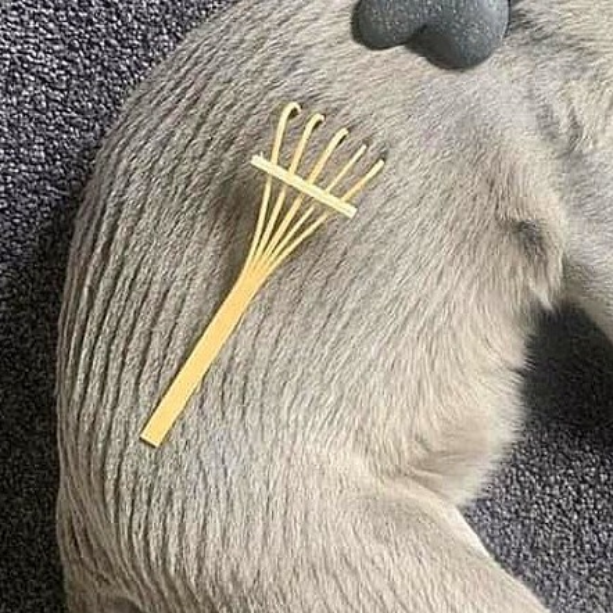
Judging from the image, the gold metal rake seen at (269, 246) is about 14 centimeters long.
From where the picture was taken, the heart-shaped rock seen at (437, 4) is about 74 centimeters away.
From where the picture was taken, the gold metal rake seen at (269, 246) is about 75 centimeters away.
